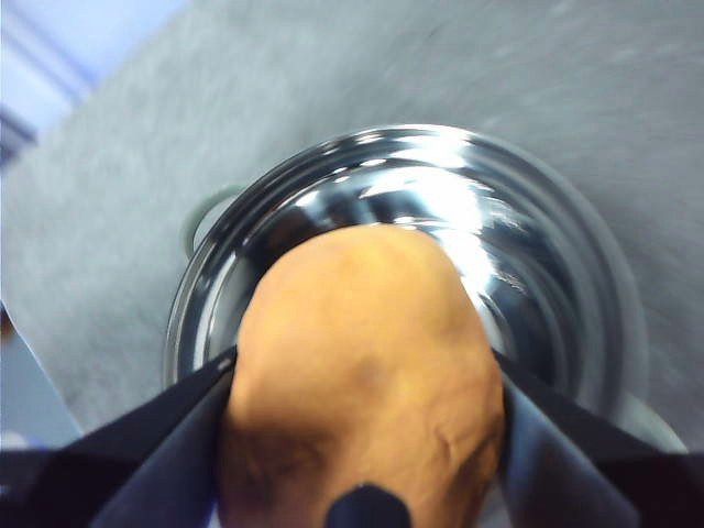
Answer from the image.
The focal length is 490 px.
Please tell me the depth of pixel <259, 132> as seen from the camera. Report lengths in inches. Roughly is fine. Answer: 20 inches.
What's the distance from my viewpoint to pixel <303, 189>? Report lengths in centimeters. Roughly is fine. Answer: 32 centimeters.
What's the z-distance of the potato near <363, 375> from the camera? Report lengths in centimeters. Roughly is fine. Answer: 9 centimeters.
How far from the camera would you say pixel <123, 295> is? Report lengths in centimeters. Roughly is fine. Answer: 48 centimeters.
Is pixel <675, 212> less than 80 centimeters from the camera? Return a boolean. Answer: True
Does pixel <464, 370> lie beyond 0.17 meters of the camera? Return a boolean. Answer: False
